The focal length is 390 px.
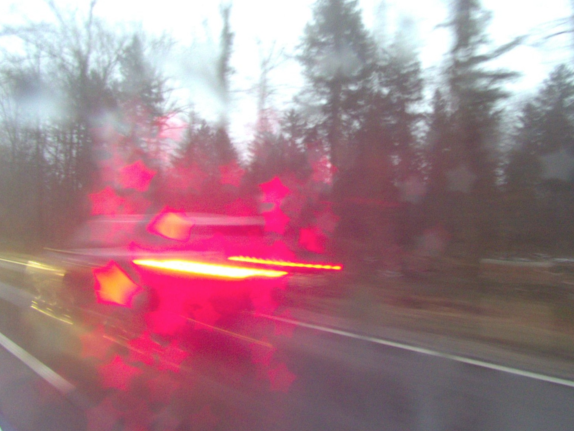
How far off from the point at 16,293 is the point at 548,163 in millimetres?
13834

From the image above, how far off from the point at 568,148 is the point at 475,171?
2821 mm

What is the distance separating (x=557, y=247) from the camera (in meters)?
10.4

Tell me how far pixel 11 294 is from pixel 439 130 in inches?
610

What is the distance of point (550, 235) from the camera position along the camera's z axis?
10.4 metres

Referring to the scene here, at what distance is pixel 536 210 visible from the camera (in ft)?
39.9

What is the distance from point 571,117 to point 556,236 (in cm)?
362

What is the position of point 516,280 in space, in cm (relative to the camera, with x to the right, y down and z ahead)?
(284, 78, 477)

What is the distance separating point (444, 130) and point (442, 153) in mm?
920

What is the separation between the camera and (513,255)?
4.81m

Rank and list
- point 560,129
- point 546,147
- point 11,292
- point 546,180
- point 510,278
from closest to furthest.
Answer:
point 510,278
point 11,292
point 546,180
point 546,147
point 560,129

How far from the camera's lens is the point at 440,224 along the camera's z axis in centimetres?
1622

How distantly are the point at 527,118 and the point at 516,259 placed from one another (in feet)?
32.4

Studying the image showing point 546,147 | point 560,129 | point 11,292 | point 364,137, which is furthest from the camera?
point 364,137

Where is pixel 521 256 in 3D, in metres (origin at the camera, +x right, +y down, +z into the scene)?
(2.92, 0.50, 4.79)

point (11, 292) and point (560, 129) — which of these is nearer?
point (11, 292)

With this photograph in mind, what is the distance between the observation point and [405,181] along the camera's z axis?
52.5ft

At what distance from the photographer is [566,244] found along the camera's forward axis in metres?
10.1

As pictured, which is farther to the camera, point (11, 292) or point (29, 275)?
point (29, 275)

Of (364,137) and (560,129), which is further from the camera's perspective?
(364,137)

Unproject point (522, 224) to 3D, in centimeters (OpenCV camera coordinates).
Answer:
(754, 27, 1228)

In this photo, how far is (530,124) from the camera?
12.5 meters

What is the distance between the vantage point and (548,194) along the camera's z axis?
11151 millimetres
